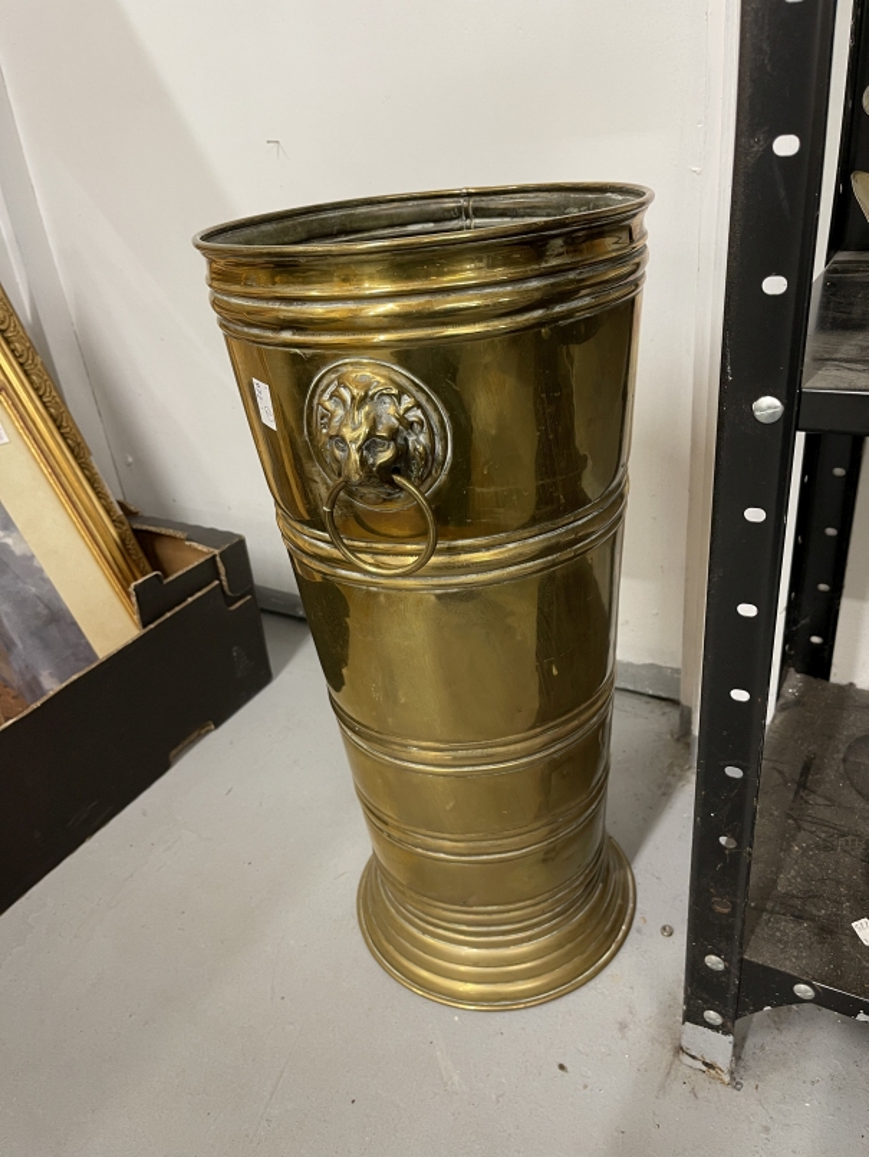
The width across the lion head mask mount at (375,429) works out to 3.5 inches.
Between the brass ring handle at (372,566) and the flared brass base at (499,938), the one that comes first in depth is the brass ring handle.
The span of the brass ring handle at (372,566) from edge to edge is 2.7 inches.
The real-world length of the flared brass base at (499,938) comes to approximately 8.2 inches.
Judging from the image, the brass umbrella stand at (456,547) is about 20.5 inches long.
